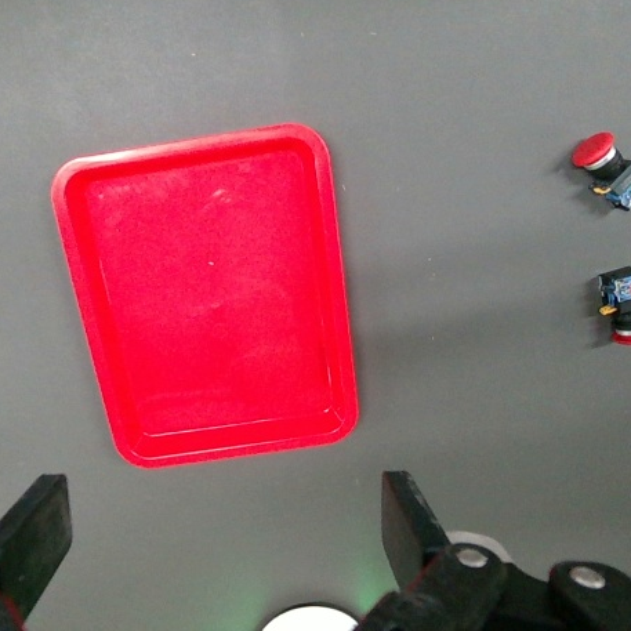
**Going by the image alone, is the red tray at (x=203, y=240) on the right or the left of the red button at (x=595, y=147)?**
left

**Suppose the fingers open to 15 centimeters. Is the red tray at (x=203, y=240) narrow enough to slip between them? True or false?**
false

